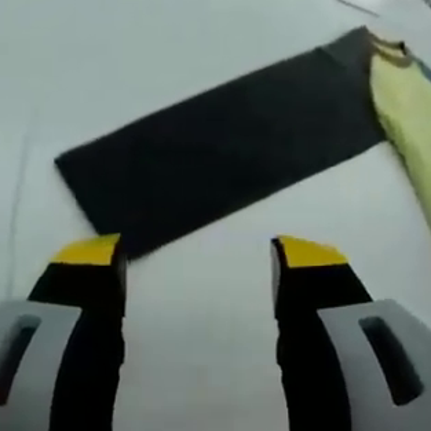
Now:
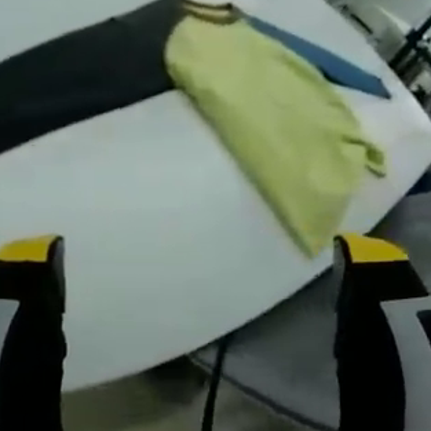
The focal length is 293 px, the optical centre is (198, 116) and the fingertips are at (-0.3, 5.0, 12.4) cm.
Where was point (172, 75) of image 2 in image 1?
[384, 125]
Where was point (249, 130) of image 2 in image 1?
out of view
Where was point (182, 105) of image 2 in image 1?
[393, 159]
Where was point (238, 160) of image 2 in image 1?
[429, 220]
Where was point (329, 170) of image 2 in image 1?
out of view
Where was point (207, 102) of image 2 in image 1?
[411, 159]
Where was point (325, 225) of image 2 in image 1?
out of view
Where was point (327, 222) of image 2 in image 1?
out of view
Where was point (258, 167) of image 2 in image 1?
out of view
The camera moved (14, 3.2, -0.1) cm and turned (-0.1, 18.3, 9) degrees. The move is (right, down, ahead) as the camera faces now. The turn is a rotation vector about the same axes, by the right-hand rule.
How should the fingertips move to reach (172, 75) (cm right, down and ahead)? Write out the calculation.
Match in image 1: (384, 125)
Lens distortion: too large to triangulate
Estimated depth ≈ 33.7 cm
Right of the camera = (x − centre x) × depth ÷ focal length = (172 − 198) × 33.7 ÷ 293 = -3.0 cm
Down from the camera = (y − centre y) × depth ÷ focal length = (75 − 116) × 33.7 ÷ 293 = -4.7 cm
From the fingertips = (right, down, depth) − fingertips = (-3.0, -4.7, 33.7) − (-0.3, 5.0, 12.4) = (-2.7, -9.7, 21.3) cm
Would closing now pinch that exact spot? no
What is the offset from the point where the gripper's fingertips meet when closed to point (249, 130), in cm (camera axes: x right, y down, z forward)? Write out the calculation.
Match in image 1: out of view, so can't triangulate
Estimated depth ≈ 31.4 cm
Right of the camera = (x − centre x) × depth ÷ focal length = (249 − 198) × 31.4 ÷ 293 = 5.5 cm
Down from the camera = (y − centre y) × depth ÷ focal length = (130 − 116) × 31.4 ÷ 293 = 1.5 cm
From the fingertips = (right, down, depth) − fingertips = (5.5, 1.5, 31.4) − (-0.3, 5.0, 12.4) = (5.8, -3.5, 19.0) cm
Would closing now pinch that exact spot? no
